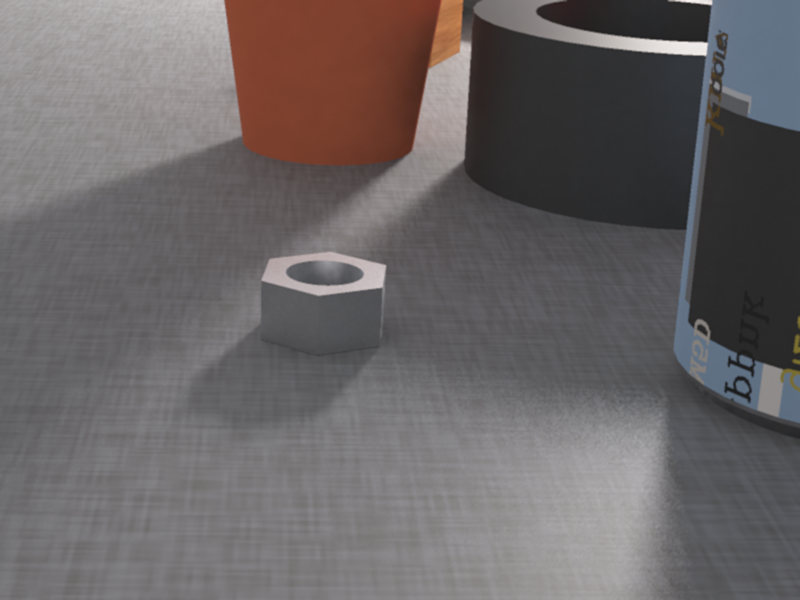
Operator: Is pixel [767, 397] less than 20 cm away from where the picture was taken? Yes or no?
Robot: No
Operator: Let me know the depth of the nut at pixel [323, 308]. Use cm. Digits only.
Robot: 32.6
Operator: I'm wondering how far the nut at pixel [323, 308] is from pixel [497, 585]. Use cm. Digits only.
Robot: 9.8
